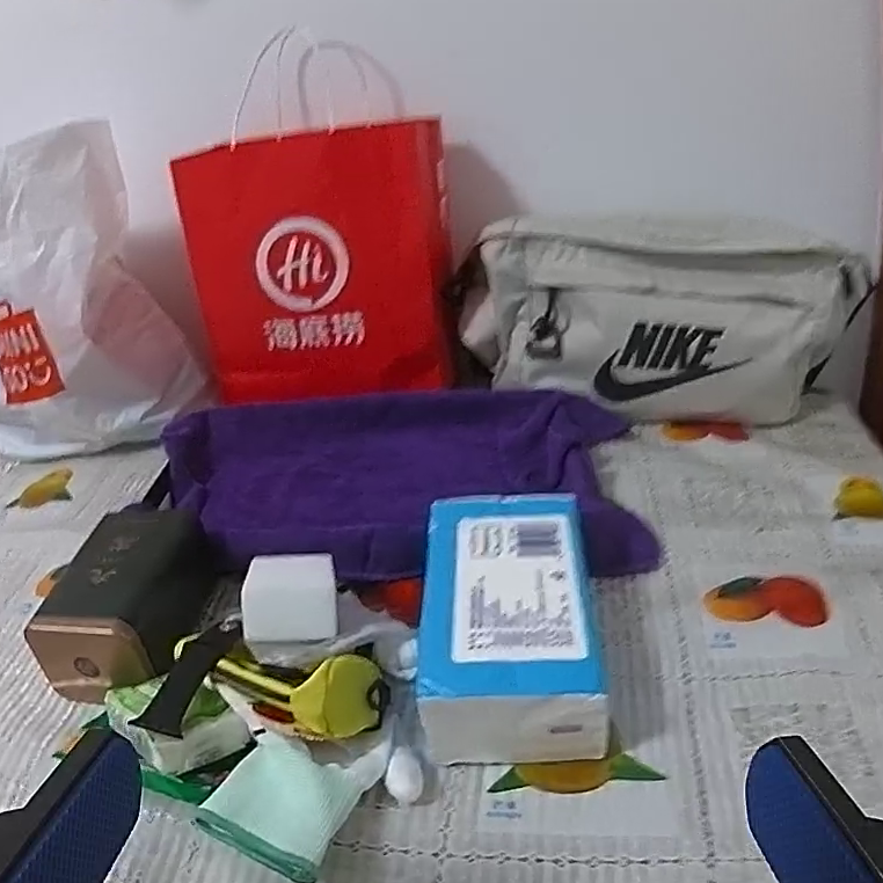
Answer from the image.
(1) Which one, the blue tissue pack or the white block at (291, 593), is not the leftmost of the two? Answer in JSON.
Solution: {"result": "the blue tissue pack"}
(2) Which side of the image centre is crowded by the white block at (291, 593), right or left? Answer in JSON.
Solution: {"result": "left"}
(3) Someone directly behind the camera, looking where it looks, wants to face the mint-green cloth at (278, 808). Should they turn left or right? Answer in JSON.
Solution: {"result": "left"}
